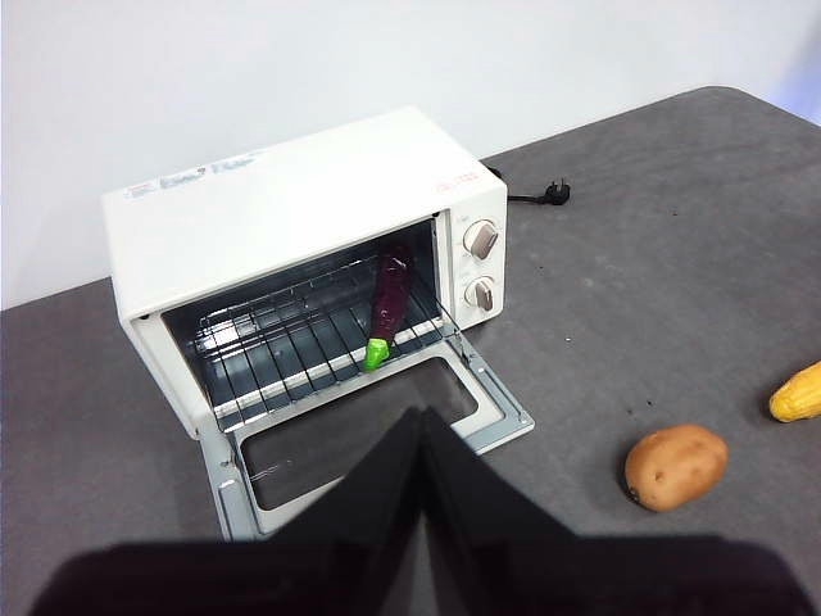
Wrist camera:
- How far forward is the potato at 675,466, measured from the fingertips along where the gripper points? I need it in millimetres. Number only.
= 311
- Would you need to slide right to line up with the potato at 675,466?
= Yes.
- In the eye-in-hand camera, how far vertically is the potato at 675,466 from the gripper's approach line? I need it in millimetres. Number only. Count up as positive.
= -227
